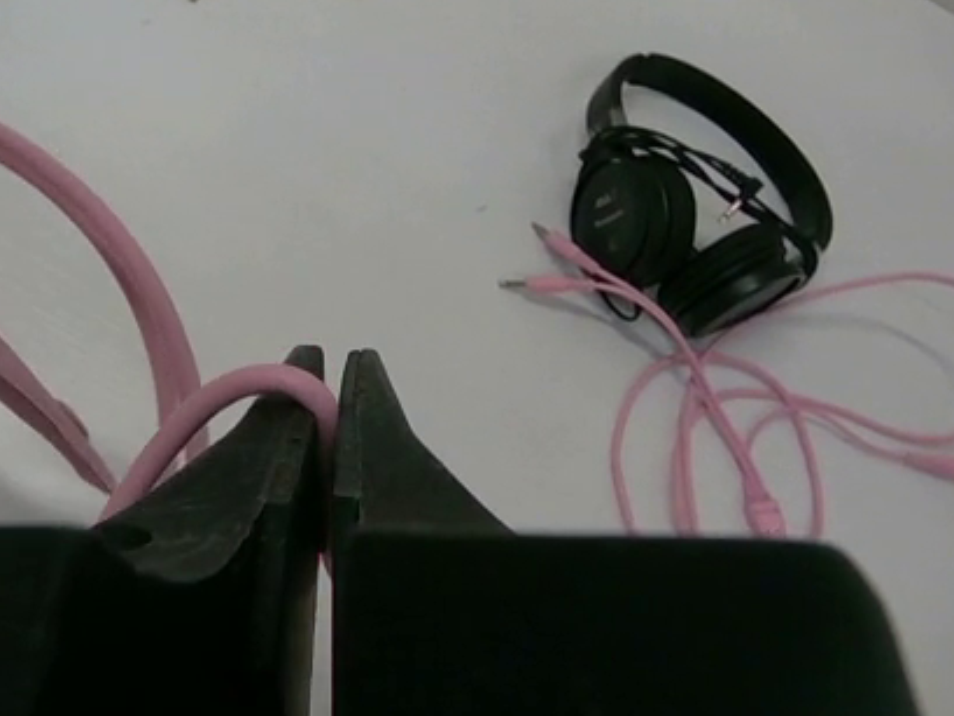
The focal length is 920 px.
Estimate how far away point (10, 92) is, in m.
0.446
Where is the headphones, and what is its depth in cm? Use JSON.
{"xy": [633, 218], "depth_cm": 45.2}
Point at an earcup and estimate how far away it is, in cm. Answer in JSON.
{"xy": [740, 271], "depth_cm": 44.6}
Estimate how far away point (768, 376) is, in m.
0.497
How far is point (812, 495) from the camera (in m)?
0.477
